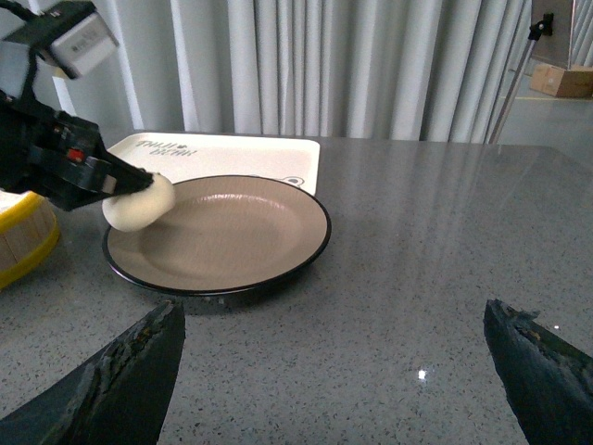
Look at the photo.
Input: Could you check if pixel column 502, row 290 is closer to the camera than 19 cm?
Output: No.
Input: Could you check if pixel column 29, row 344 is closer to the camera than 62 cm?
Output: Yes.
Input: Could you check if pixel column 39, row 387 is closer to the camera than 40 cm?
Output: Yes.
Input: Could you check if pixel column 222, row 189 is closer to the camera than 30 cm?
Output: No.
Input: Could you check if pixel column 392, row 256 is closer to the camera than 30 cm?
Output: No.
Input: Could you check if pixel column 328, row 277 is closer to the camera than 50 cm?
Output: Yes.
